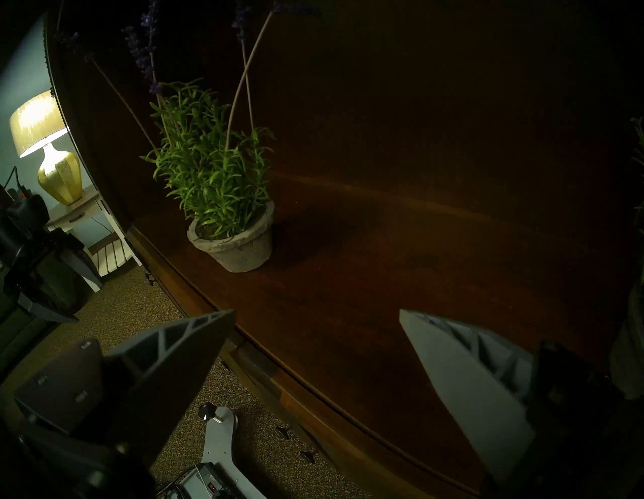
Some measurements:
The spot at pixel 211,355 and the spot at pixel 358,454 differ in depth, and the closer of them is the spot at pixel 211,355.
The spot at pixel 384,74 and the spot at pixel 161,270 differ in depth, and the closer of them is the spot at pixel 384,74.
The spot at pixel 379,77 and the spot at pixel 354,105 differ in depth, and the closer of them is the spot at pixel 379,77.
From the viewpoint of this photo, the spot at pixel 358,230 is 31.3 cm away.
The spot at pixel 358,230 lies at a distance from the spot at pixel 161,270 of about 27.5 cm.
